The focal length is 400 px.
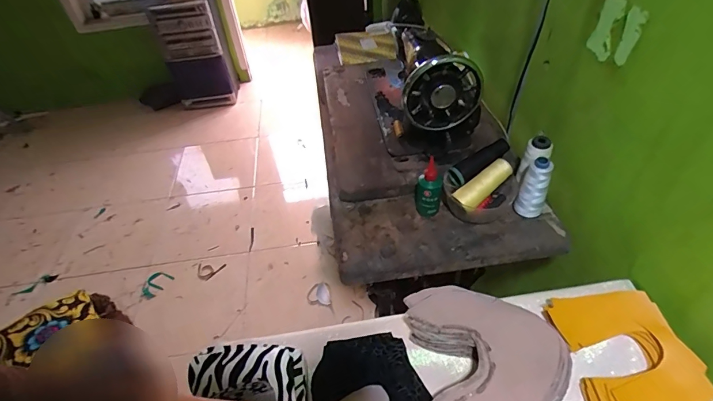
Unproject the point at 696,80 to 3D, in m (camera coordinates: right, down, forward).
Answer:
(0.380, -0.134, 0.450)

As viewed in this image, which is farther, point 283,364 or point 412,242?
point 412,242

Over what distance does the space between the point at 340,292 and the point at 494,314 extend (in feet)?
3.218

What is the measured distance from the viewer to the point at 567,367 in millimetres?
475

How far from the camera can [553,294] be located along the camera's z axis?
1.875 feet

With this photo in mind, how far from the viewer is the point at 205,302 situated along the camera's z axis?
1.466 metres

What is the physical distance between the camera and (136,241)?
172.0cm

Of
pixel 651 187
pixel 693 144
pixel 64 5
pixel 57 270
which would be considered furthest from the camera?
pixel 64 5

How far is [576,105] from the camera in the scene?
2.204 feet

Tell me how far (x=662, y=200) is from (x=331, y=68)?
79.3 cm

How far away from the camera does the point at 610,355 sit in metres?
0.525

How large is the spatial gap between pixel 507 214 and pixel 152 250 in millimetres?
1482

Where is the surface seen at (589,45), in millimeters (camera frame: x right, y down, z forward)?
(356, -237, 616)

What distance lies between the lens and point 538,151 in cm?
66.2

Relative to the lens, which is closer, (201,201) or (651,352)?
(651,352)

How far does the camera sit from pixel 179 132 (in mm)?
2163

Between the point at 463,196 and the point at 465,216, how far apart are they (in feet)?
0.120

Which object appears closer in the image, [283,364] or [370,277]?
[283,364]

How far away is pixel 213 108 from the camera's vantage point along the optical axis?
2319 mm

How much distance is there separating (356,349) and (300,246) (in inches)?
43.18

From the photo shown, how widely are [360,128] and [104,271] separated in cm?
129.1

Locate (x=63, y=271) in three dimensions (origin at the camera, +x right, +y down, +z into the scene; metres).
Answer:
(-1.152, 0.280, 1.583)

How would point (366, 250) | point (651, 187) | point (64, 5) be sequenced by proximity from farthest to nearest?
1. point (64, 5)
2. point (366, 250)
3. point (651, 187)
